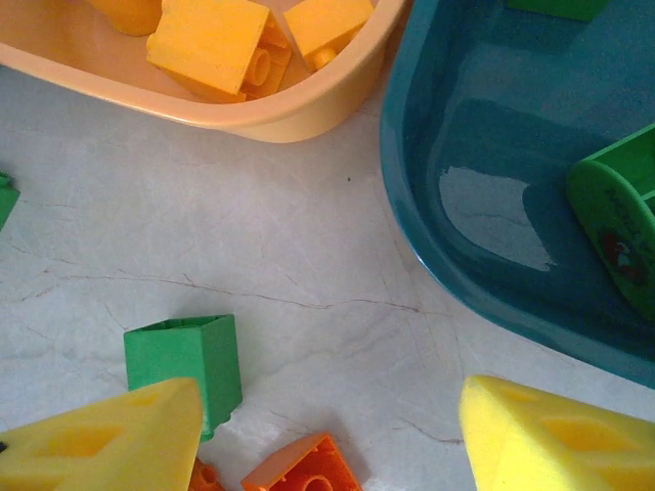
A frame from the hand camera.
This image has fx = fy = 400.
The distance from the camera to the spot at (586, 385) is one hundred fifty millimetres.
Between the orange brick near (308, 474) and the spot at (59, 354), the more distant from the lens is the spot at (59, 354).
The camera is separated from the loose green brick near (184, 363) by one hundred forty-four millimetres.
The spot at (386, 421) has a depth from the camera of one hundred sixty-two millimetres.
Of the two, the spot at (123, 404) and the spot at (614, 201), the farther is the spot at (614, 201).
When the spot at (558, 117) and the spot at (508, 327) are compared by distance to the camera, the closer is the spot at (508, 327).
